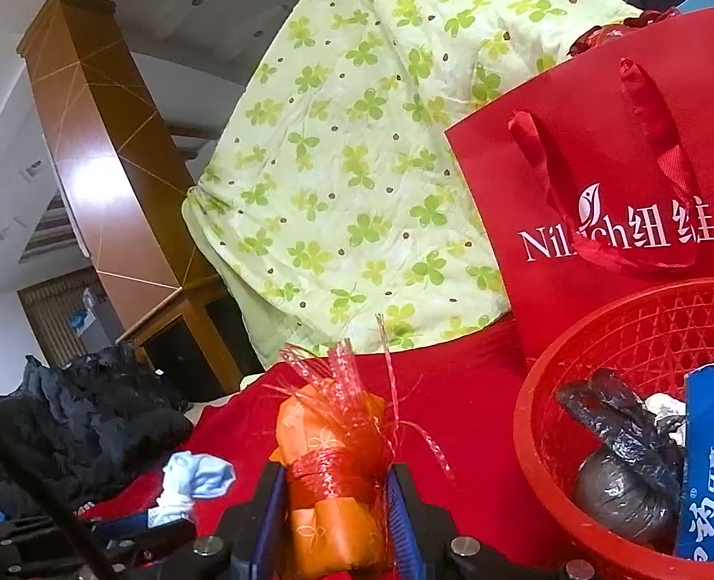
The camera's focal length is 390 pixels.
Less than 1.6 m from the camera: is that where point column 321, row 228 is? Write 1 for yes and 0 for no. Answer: 1
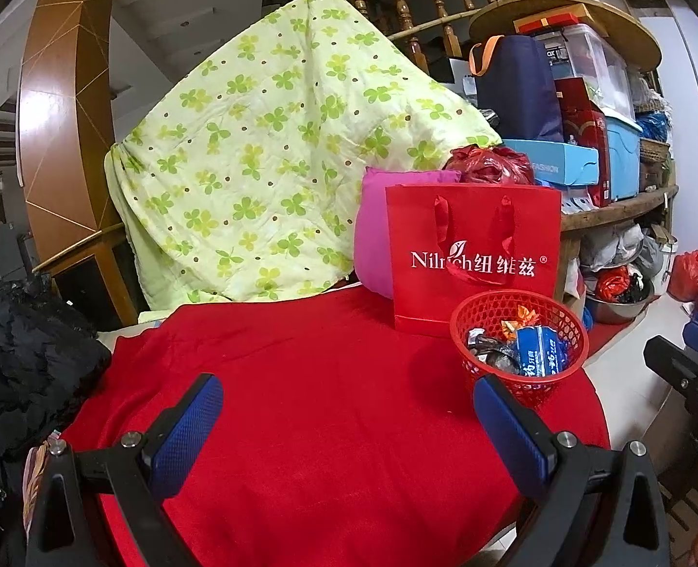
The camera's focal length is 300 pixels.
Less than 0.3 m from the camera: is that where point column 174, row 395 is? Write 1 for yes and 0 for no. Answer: 0
